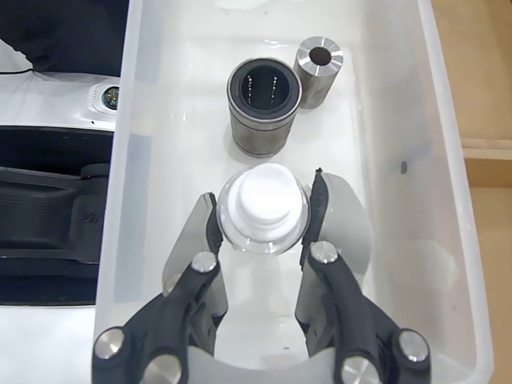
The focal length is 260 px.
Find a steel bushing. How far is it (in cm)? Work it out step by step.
Location: (318, 71)
Endpoints: (308, 109), (324, 36)
Size in pixels = sqrt((324 - 308)**2 + (109 - 36)**2) = 75 px
Actual size ~ 6.1 cm
Distance from the camera = focal length * actual size / size in pixels = 260 * 6.1 / 75 = 21.1 cm
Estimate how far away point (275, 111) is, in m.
0.175
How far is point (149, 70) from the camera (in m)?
0.168
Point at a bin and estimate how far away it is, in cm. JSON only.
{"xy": [442, 134], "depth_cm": 15.2}
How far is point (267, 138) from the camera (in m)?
0.196
